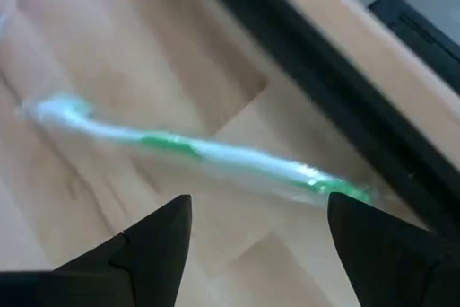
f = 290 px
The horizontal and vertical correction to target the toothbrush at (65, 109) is 0.113m left and 0.023m up.
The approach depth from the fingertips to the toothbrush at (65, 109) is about 0.076m.
